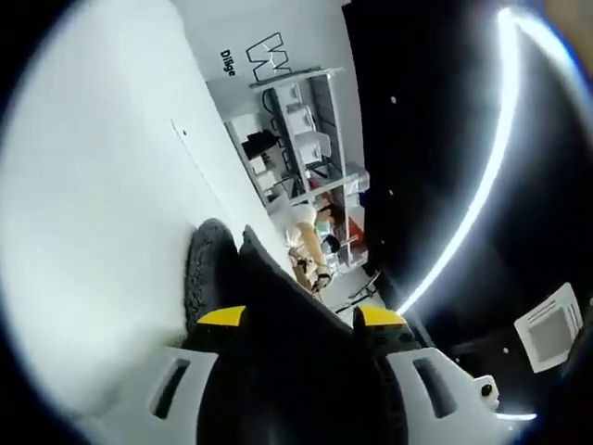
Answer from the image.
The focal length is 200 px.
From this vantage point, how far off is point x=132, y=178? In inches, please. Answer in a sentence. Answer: Along the camera's viewing axis, point x=132, y=178 is 3.8 in out.
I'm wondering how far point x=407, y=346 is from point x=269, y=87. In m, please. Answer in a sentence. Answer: The distance of point x=269, y=87 from point x=407, y=346 is about 1.983 m.
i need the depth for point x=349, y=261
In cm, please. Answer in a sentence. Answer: In this image, the depth of point x=349, y=261 is roughly 451.0 cm.
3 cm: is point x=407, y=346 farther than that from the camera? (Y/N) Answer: Y
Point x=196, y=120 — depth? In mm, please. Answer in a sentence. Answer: Point x=196, y=120 sits 321 mm from the camera.
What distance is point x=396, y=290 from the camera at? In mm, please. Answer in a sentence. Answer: Measured from the camera, point x=396, y=290 is 4577 mm away.
